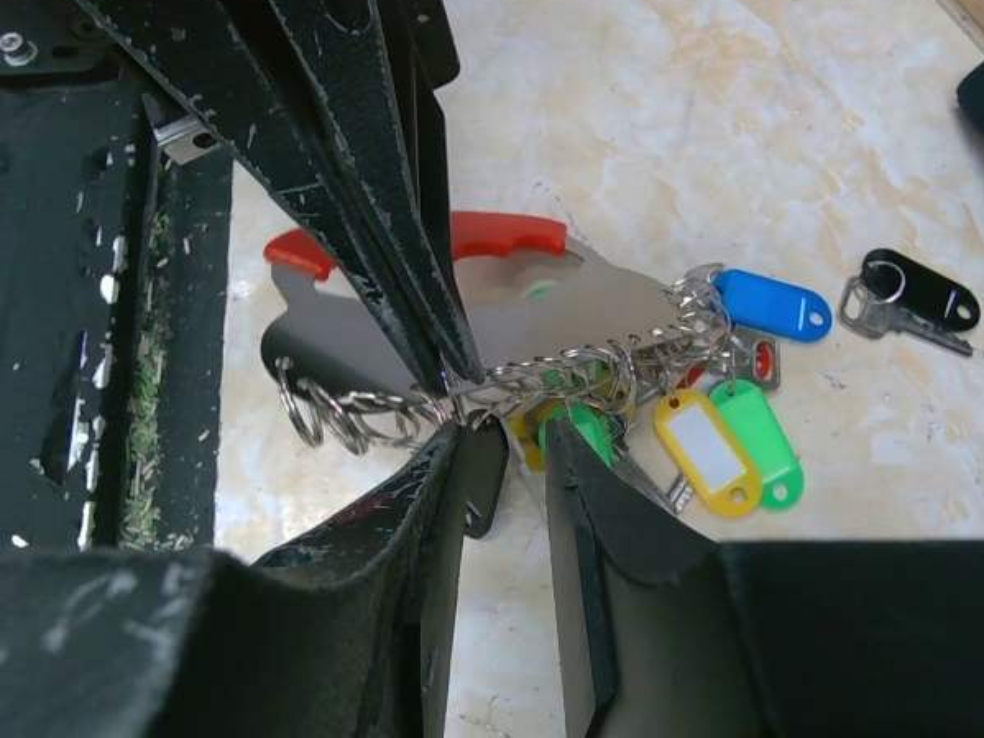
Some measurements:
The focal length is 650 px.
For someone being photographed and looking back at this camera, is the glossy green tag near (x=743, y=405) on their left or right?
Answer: left
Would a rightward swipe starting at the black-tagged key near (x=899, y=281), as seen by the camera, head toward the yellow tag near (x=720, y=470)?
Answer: no
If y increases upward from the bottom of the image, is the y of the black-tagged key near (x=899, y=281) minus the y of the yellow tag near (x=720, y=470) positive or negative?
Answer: positive
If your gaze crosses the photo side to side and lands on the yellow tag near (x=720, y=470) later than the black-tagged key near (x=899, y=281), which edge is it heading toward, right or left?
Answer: left
